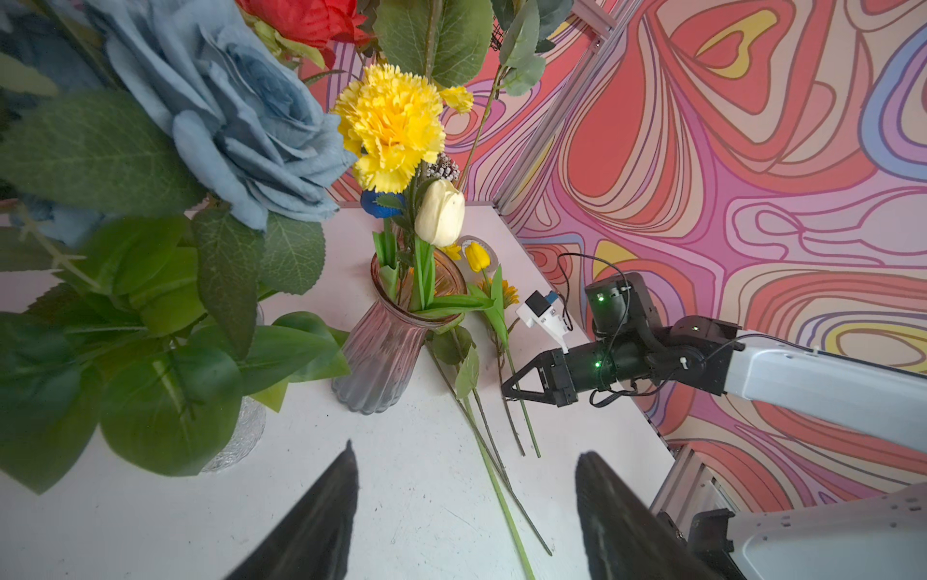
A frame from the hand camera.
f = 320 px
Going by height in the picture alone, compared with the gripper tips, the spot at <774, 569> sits lower.
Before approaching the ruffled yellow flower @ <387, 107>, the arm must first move 4.2 cm left and 8.9 cm up.
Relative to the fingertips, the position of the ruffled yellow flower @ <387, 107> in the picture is higher.
